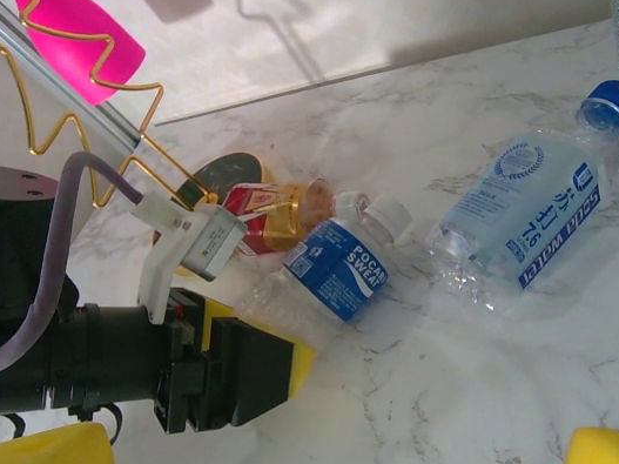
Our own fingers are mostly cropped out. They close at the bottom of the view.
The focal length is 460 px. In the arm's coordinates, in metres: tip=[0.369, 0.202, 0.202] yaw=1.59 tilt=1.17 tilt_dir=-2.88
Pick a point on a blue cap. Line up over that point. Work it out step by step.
Blue cap: pixel (603, 109)
Going straight down, the gripper lands: below the image
Error right in the image ~ 0.111 m
Error up in the image ~ 0.228 m
Image right, in the arm's axes = (cos(yaw), sin(yaw)) = (cos(1.59), sin(1.59)) = (-0.019, 1.000)
Image up, in the arm's axes = (-sin(yaw), cos(yaw)) = (-1.000, -0.019)
Move = error right * image right + error up * image up = 0.111 * (-0.019, 1.000) + 0.228 * (-1.000, -0.019) = (-0.230, 0.107) m
New position = tip + move = (0.369, 0.202) + (-0.230, 0.107) = (0.139, 0.309) m
Length of the move = sqrt((-0.230)**2 + 0.107**2) = 0.254 m
Lined up already (within 0.02 m)? 0.254 >= 0.02, so no
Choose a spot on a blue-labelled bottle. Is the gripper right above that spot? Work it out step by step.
Blue-labelled bottle: pixel (509, 226)
Going straight down, the gripper lands: below the image
Error right in the image ~ 0.039 m
Error up in the image ~ 0.149 m
Image right, in the arm's axes = (cos(yaw), sin(yaw)) = (cos(1.59), sin(1.59)) = (-0.019, 1.000)
Image up, in the arm's axes = (-sin(yaw), cos(yaw)) = (-1.000, -0.019)
Move = error right * image right + error up * image up = 0.039 * (-0.019, 1.000) + 0.149 * (-1.000, -0.019) = (-0.150, 0.036) m
New position = tip + move = (0.369, 0.202) + (-0.150, 0.036) = (0.219, 0.238) m
Length of the move = sqrt((-0.150)**2 + 0.036**2) = 0.154 m
Lined up (within 0.02 m)? 0.154 >= 0.02, so no
